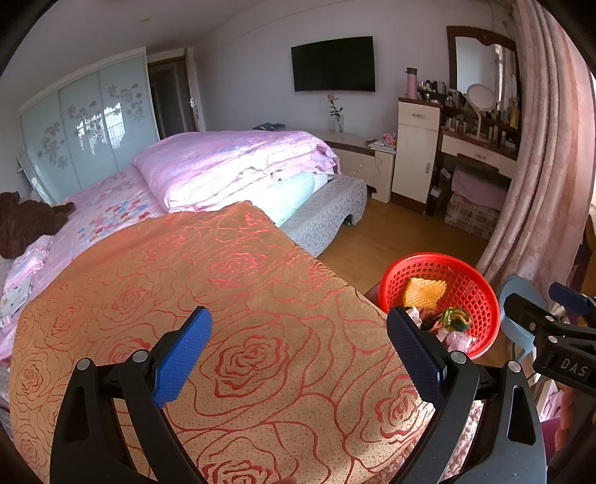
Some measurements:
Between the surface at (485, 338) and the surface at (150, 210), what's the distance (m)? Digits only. 1.080
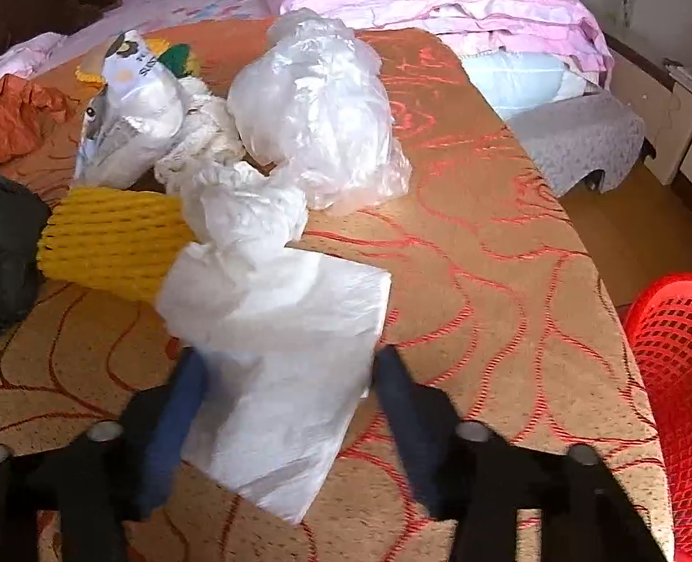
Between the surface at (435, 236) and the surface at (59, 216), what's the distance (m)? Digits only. 0.164
